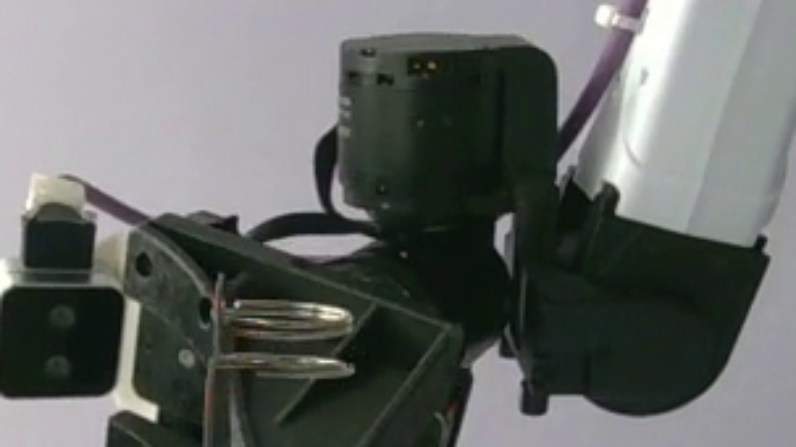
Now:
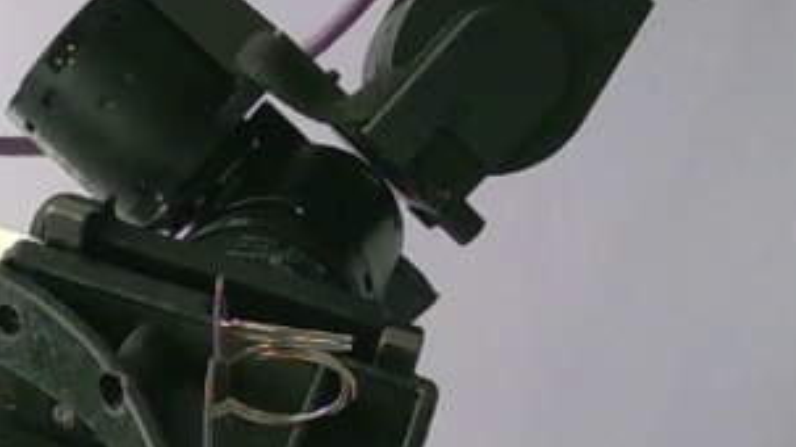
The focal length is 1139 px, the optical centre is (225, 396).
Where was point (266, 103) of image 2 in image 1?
moved
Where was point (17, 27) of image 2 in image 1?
[110, 26]
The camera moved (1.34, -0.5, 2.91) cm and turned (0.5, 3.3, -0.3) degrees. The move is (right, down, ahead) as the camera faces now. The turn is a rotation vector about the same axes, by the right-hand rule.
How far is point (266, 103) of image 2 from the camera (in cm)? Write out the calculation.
In image 1: it moved, so can't triangulate
Depth ~ 32.8 cm
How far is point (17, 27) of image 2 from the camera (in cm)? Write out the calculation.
In image 1: (110, 26)
Lens distortion: small
Without the rotation = (110, 26) rotated by (-0.5, -3.3, 0.3) degrees = (46, 33)
Shift in x = 46 - 17 = 29 px
Pixels from centre = 46 - 225 = -179 px
Depth = (focal length * move right - pixels from centre * move ahead) / shift = (1139 * 1.34 - (-179) * 2.91) / 29 = (1526.26 - (-520.89)) / 29 = 2047.15 / 29 = 70.6 cm
